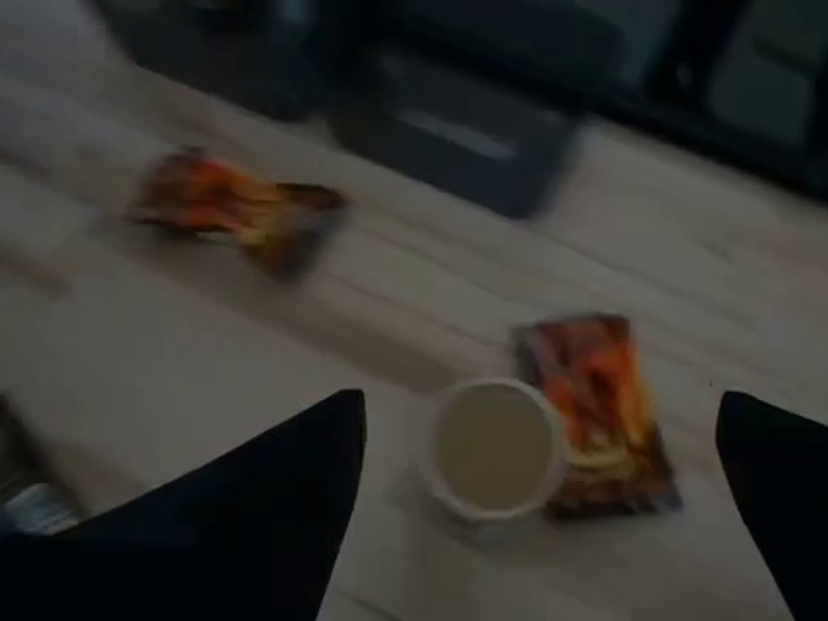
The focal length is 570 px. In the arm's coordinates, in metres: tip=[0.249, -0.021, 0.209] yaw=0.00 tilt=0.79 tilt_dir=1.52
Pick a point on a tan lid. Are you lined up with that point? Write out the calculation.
Tan lid: at (492, 447)
Spot straight below the gripper: (505, 491)
Offset right in the picture ≈ -0.005 m
Offset up in the picture ≈ 0.017 m
Picture right, in the arm's axes = (cos(yaw), sin(yaw)) = (cos(0.00), sin(0.00)) = (1.000, 0.000)
Picture up, in the arm's axes = (-sin(yaw), cos(yaw)) = (0.000, 1.000)
Move = offset right · picture right + offset up · picture up = -0.005 · (1.000, 0.000) + 0.017 · (0.000, 1.000) = (-0.005, 0.017) m
Target = tip + move = (0.249, -0.021) + (-0.005, 0.017) = (0.244, -0.004) m
Distance to move = √((-0.005)² + 0.017²) = 0.018 m
Lined up (within 0.02 m)? 0.018 < 0.02, so yes
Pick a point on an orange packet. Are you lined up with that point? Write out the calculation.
Orange packet: at (604, 414)
Spot straight below the gripper: (505, 491)
Offset right in the picture ≈ 0.067 m
Offset up in the picture ≈ 0.058 m
Picture right, in the arm's axes = (cos(yaw), sin(yaw)) = (cos(0.00), sin(0.00)) = (1.000, 0.000)
Picture up, in the arm's axes = (-sin(yaw), cos(yaw)) = (0.000, 1.000)
Move = offset right · picture right + offset up · picture up = 0.067 · (1.000, 0.000) + 0.058 · (0.000, 1.000) = (0.067, 0.058) m
Target = tip + move = (0.249, -0.021) + (0.067, 0.058) = (0.316, 0.037) m
Distance to move = √(0.067² + 0.058²) = 0.089 m
Lined up (within 0.02 m)? 0.089 ≥ 0.02, so no
